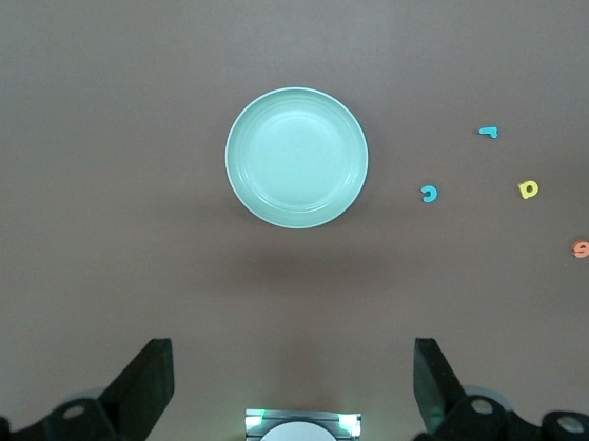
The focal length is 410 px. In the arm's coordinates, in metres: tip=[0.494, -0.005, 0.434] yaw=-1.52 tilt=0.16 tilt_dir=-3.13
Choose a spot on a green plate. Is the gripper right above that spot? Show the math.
Green plate: at (297, 154)
Spot straight below the gripper: (314, 162)
Gap right in the image ≈ -0.024 m
Gap up in the image ≈ 0.011 m
Image right, in the arm's axes = (cos(yaw), sin(yaw)) = (cos(-1.52), sin(-1.52)) = (0.051, -0.999)
Image up, in the arm's axes = (-sin(yaw), cos(yaw)) = (0.999, 0.051)
Move = gap right × image right + gap up × image up = -0.024 × (0.051, -0.999) + 0.011 × (0.999, 0.051) = (0.010, 0.025) m
Goal = tip + move = (0.494, -0.005) + (0.010, 0.025) = (0.504, 0.020) m
Distance to move = √(0.010² + 0.025²) = 0.027 m
Lined up (within 0.02 m)? 0.027 ≥ 0.02, so no
